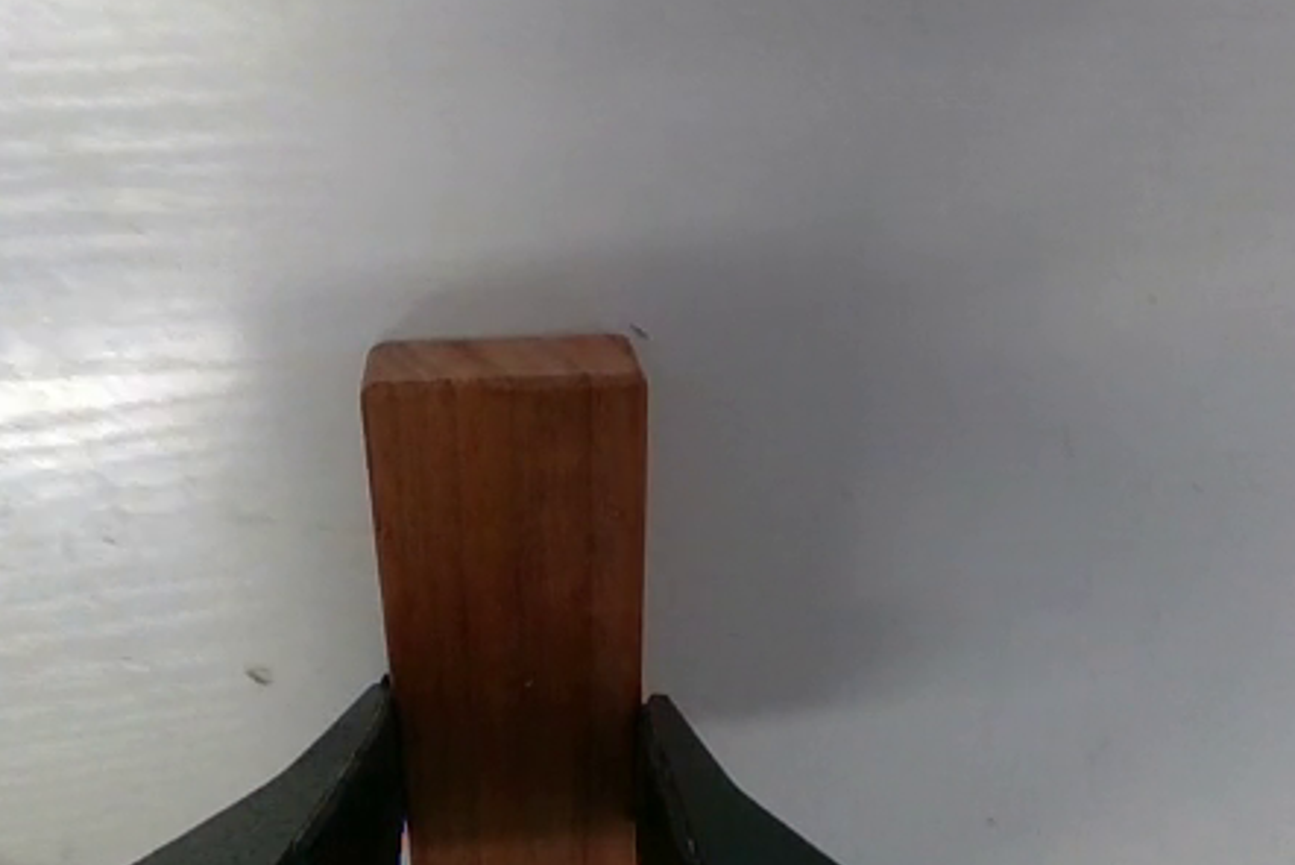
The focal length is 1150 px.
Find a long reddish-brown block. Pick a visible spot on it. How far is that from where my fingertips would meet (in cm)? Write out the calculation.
Where the fingertips would meet: pixel (521, 707), depth ≈ 14.9 cm
Long reddish-brown block: pixel (508, 444), depth ≈ 12.1 cm
Ahead = object depth − fingertip depth = 12.1 − 14.9 = -2.8 cm
Right of the fingertips ≈ 0.0 cm
Down from the fingertips ≈ -3.1 cm
Straight-line distance = √(ahead² + right² + down²) = √((-2.8)² + 0.0² + (-3.1)²) = 4.2 cm
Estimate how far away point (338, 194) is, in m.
0.121
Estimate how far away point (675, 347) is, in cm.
13.2
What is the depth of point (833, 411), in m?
0.138
